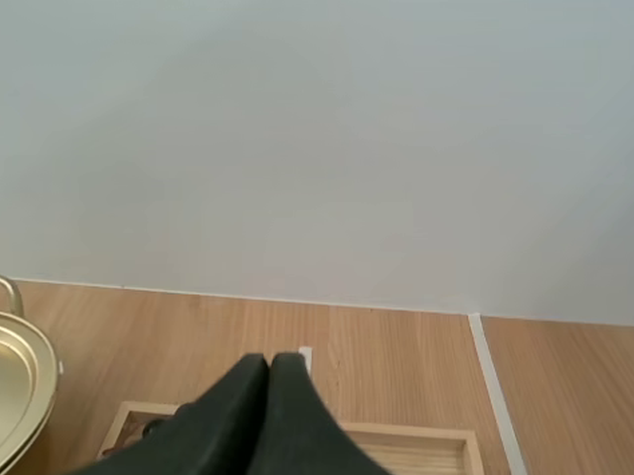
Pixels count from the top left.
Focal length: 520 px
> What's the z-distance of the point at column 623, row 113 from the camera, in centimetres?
39.1 centimetres.
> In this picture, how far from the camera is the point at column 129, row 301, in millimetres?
505 millimetres.
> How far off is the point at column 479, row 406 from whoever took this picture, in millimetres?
424 millimetres.
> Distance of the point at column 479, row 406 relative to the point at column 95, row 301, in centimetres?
36.4 centimetres.
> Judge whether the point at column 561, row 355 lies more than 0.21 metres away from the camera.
Yes.
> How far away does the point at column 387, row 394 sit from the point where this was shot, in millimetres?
429 millimetres.
